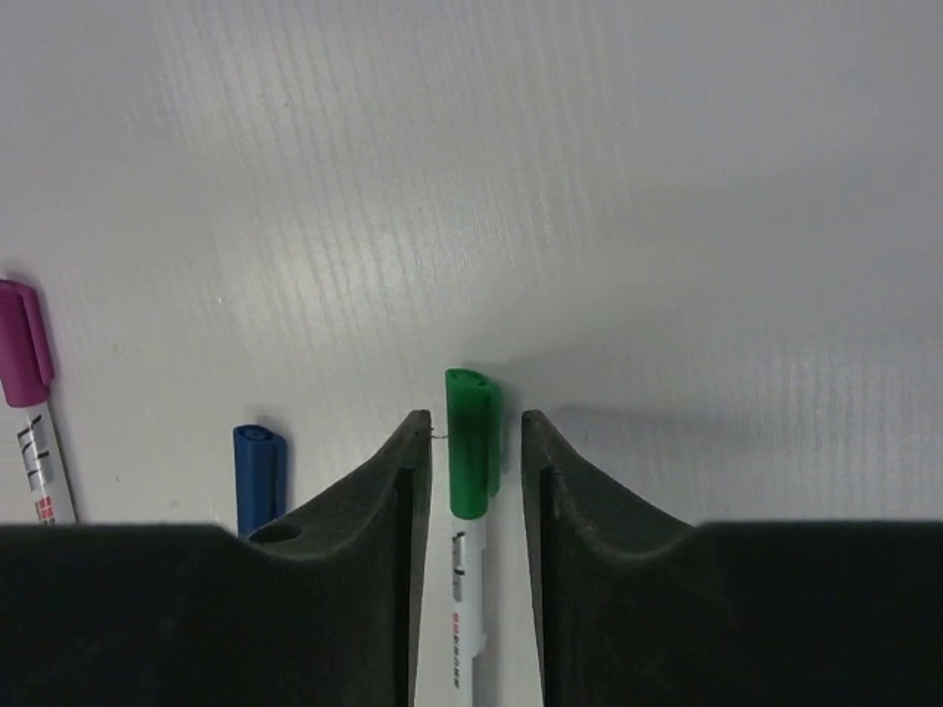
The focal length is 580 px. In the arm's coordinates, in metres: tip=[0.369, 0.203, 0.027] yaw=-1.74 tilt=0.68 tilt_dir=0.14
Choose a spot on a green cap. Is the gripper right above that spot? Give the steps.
Green cap: pixel (473, 396)
Where the gripper would land: (480, 417)
Gap right in the picture ≈ -0.002 m
Gap up in the picture ≈ 0.006 m
Picture right, in the arm's axes = (cos(yaw), sin(yaw)) = (cos(-1.74), sin(-1.74)) = (-0.168, -0.986)
Picture up, in the arm's axes = (-sin(yaw), cos(yaw)) = (0.986, -0.168)
Move = gap right × picture right + gap up × picture up = -0.002 × (-0.168, -0.986) + 0.006 × (0.986, -0.168) = (0.006, 0.001) m
Goal = tip + move = (0.369, 0.203) + (0.006, 0.001) = (0.375, 0.204) m
Length of the move = √(0.006² + 0.001²) = 0.006 m
Lined up (within 0.02 m)? 0.006 < 0.02, so yes
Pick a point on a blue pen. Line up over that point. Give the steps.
Blue pen: pixel (260, 449)
Where the gripper would land: (480, 417)
Gap right in the picture ≈ -0.068 m
Gap up in the picture ≈ -0.016 m
Picture right, in the arm's axes = (cos(yaw), sin(yaw)) = (cos(-1.74), sin(-1.74)) = (-0.168, -0.986)
Picture up, in the arm's axes = (-sin(yaw), cos(yaw)) = (0.986, -0.168)
Move = gap right × picture right + gap up × picture up = -0.068 × (-0.168, -0.986) + (-0.016) × (0.986, -0.168) = (-0.004, 0.070) m
Goal = tip + move = (0.369, 0.203) + (-0.004, 0.070) = (0.365, 0.273) m
Length of the move = √((-0.004)² + 0.070²) = 0.070 m
Lined up before the move (within 0.02 m)? 0.070 ≥ 0.02, so no
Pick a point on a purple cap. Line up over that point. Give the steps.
Purple cap: pixel (27, 374)
Where the gripper would land: (480, 417)
Gap right in the picture ≈ -0.151 m
Gap up in the picture ≈ 0.003 m
Picture right, in the arm's axes = (cos(yaw), sin(yaw)) = (cos(-1.74), sin(-1.74)) = (-0.168, -0.986)
Picture up, in the arm's axes = (-sin(yaw), cos(yaw)) = (0.986, -0.168)
Move = gap right × picture right + gap up × picture up = -0.151 × (-0.168, -0.986) + 0.003 × (0.986, -0.168) = (0.028, 0.148) m
Goal = tip + move = (0.369, 0.203) + (0.028, 0.148) = (0.397, 0.351) m
Length of the move = √(0.028² + 0.148²) = 0.151 m
Lined up before the move (within 0.02 m)? 0.151 ≥ 0.02, so no
